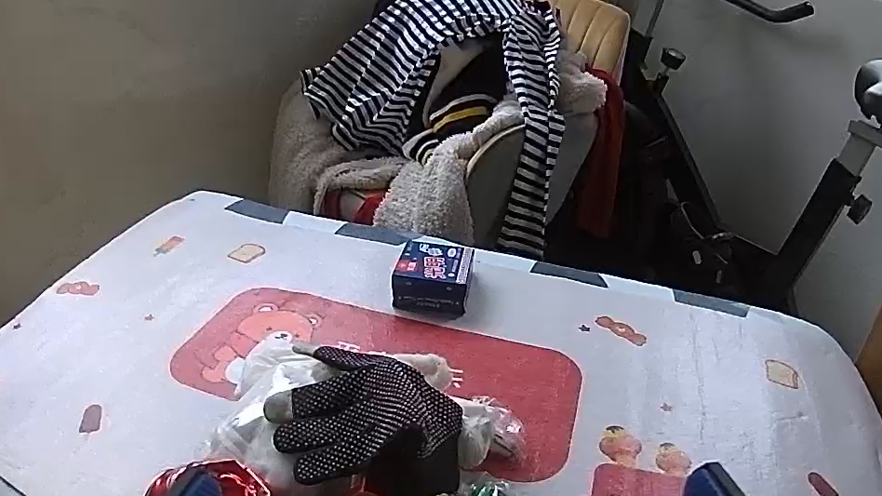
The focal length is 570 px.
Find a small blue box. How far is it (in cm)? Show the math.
Pixel: (431, 277)
Opposite edges: (392, 272), (468, 281)
Size in the image = √((468 − 392)² + (281 − 272)²) = 77 px
True size ≈ 8.0 cm
Distance = focal length × true size / size in the image = 570 × 8.0 / 77 = 59.2 cm
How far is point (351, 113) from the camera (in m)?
1.04
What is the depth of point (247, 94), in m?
1.17
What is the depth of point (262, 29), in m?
1.10
